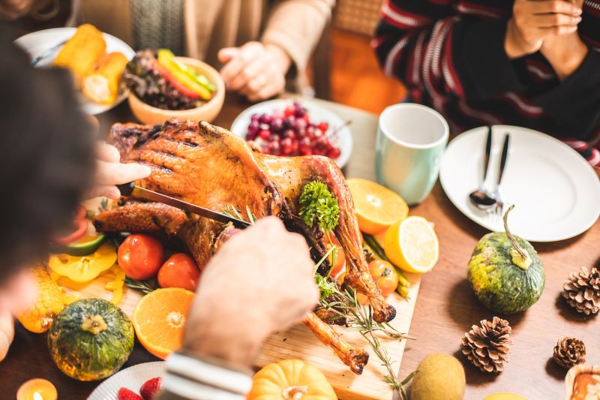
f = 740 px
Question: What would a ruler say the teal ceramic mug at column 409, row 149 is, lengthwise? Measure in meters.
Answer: about 0.125 metres

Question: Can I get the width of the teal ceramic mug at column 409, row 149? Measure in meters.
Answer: about 0.086 metres

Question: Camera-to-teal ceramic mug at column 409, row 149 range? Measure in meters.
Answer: about 0.899 metres

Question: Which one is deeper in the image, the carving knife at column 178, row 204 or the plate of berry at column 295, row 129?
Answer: the plate of berry

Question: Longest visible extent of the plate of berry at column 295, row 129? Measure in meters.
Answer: about 0.158 metres

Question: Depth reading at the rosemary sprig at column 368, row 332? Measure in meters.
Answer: about 0.812 metres

